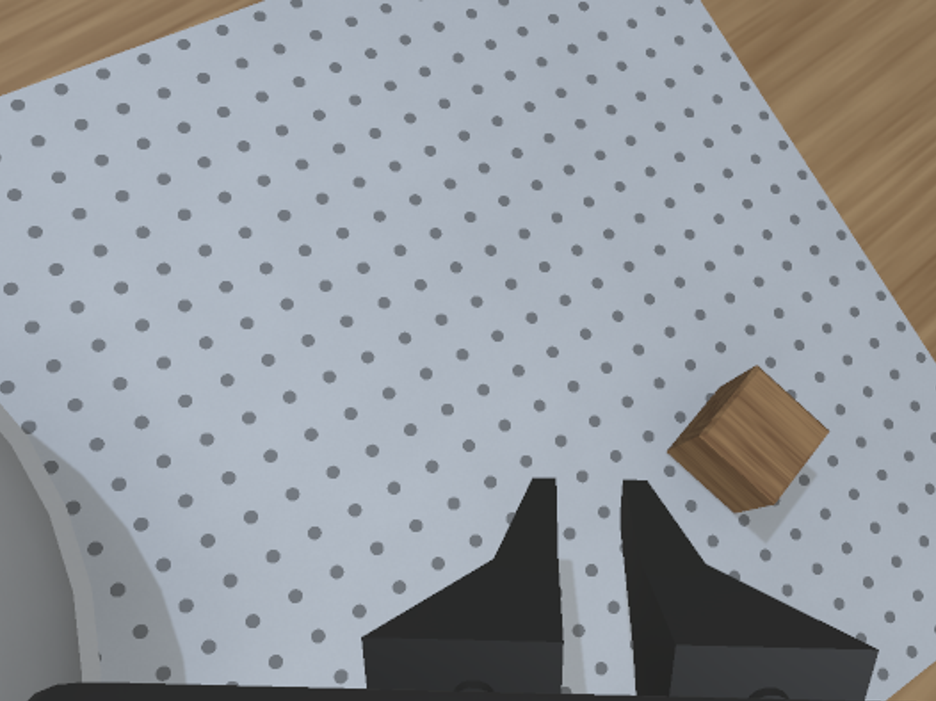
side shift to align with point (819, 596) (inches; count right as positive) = 2.5
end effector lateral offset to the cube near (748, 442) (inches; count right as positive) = 1.5
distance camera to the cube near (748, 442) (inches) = 7.4
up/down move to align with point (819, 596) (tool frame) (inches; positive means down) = 1.9
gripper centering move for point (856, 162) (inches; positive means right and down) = (3.3, -1.9)
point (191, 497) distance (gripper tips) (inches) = 3.7
